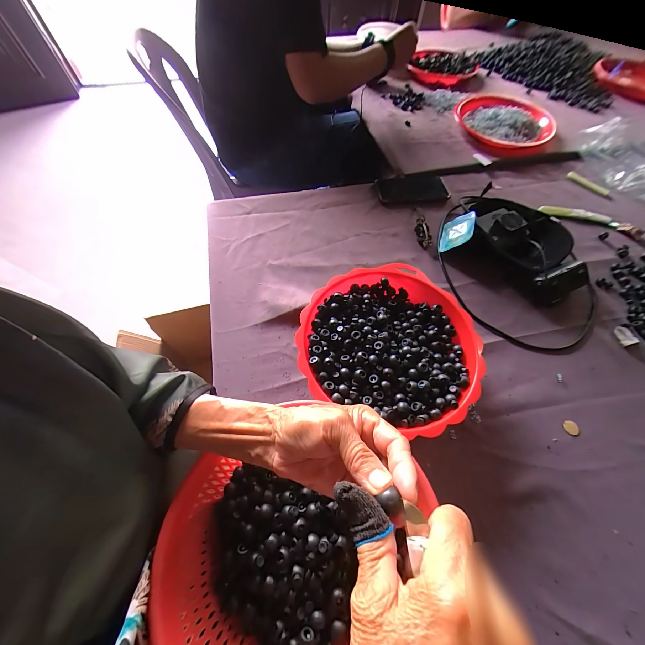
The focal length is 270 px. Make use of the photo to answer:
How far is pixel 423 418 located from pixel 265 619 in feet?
0.839

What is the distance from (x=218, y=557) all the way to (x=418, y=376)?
1.007 feet

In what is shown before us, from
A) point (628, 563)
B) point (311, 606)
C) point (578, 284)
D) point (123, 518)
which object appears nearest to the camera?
point (123, 518)

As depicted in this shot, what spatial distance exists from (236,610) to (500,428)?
383mm

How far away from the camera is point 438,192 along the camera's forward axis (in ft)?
2.052

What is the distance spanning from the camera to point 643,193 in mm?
620

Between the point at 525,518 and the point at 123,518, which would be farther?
the point at 525,518

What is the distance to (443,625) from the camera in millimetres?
105

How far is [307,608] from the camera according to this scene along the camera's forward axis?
261 mm

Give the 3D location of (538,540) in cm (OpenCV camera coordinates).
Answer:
(25.9, 26.2, 32.7)

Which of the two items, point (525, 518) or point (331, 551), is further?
point (525, 518)

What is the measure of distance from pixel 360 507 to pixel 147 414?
221 millimetres

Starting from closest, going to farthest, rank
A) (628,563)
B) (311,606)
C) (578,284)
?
(311,606)
(628,563)
(578,284)

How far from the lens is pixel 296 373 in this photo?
423mm

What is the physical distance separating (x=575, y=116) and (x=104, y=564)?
137.0 cm

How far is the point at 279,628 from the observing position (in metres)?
0.254

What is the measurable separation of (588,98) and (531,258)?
73.2 cm

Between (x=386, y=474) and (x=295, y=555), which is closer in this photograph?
(x=386, y=474)

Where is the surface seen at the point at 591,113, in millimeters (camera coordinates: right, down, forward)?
(809, -630, 817)

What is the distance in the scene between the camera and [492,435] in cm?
38.4

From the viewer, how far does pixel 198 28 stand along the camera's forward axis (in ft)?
2.182

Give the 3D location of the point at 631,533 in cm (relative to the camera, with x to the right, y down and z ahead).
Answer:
(37.8, 25.8, 33.2)

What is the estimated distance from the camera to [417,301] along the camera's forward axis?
43.7cm
